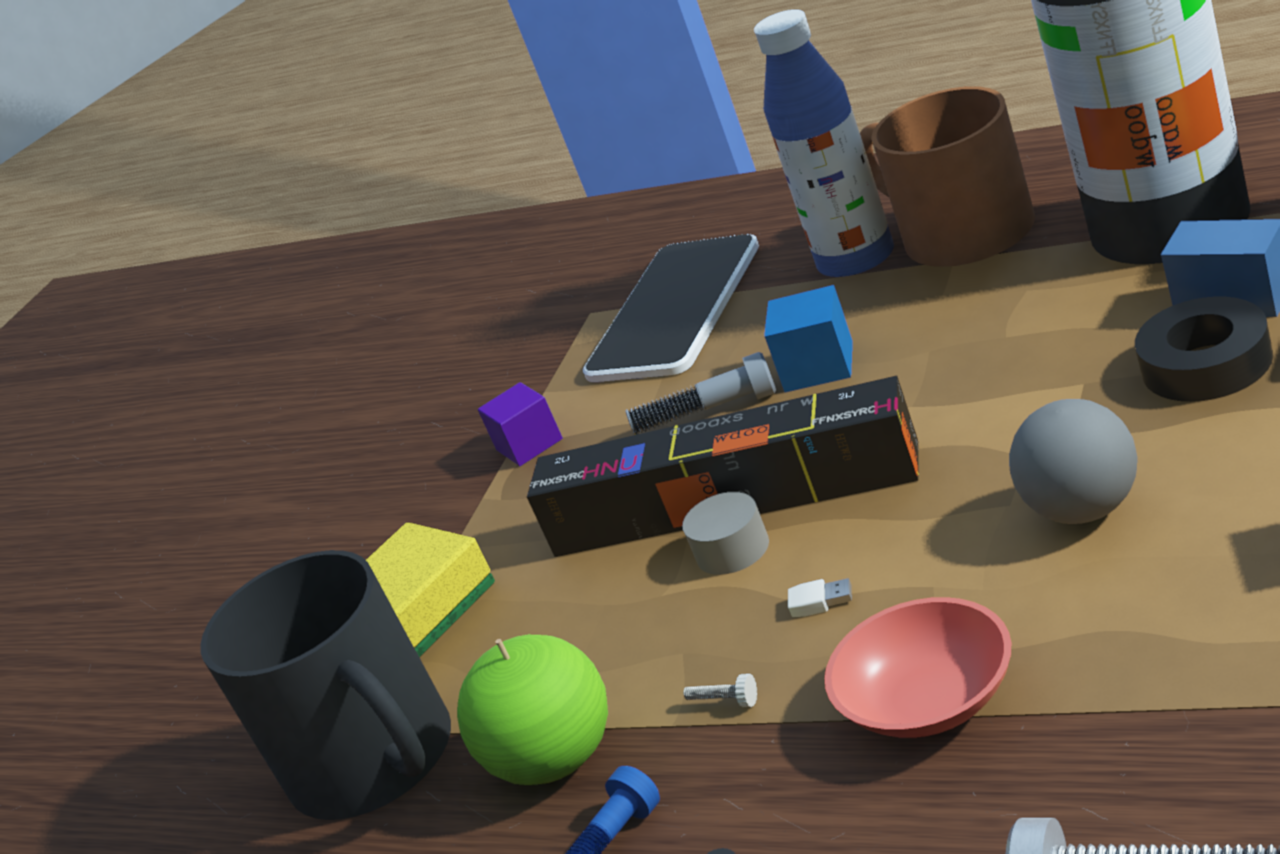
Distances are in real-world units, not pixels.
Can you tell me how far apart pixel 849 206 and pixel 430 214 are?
212.7cm

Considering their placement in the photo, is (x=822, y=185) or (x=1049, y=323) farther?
(x=822, y=185)

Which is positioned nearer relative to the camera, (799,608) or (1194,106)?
(799,608)

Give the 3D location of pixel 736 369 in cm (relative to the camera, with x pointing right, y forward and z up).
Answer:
(5.4, 101.8, 3.2)

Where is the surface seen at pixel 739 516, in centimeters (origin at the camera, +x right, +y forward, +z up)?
(4.9, 89.6, -4.4)

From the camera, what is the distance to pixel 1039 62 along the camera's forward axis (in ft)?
9.182

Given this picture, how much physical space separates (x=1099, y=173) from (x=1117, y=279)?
5.9 cm

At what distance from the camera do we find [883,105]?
2866 millimetres

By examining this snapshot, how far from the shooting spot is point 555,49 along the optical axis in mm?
2468

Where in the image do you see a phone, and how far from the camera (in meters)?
(671, 310), 1.127 meters

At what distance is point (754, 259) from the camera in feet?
3.824

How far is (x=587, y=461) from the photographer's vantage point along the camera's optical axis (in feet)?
3.110

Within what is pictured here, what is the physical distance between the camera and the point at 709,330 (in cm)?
110.1

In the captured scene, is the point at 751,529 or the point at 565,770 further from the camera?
the point at 751,529

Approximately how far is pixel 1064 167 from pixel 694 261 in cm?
23.7

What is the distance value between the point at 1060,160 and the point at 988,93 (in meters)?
0.091

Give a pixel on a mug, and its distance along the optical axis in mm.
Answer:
(953, 181), 1038 mm

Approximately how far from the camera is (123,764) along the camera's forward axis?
3.097 feet

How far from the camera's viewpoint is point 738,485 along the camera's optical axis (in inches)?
36.26
